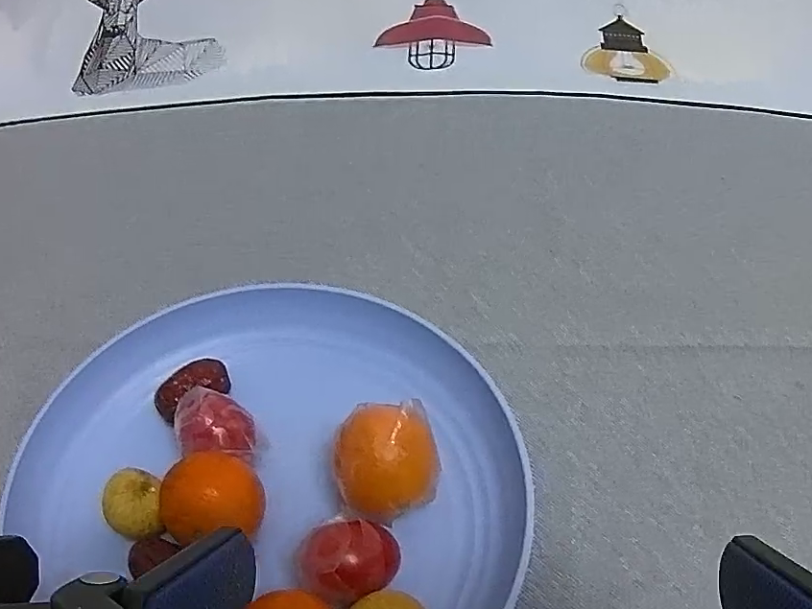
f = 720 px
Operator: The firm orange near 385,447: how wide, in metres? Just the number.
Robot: 0.037
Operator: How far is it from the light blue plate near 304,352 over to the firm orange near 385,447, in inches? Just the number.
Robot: 3.1
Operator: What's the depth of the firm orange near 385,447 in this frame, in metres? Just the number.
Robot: 0.242
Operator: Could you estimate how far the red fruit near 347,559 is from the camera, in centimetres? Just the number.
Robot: 22.5
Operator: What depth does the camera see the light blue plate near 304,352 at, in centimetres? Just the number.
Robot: 29.7
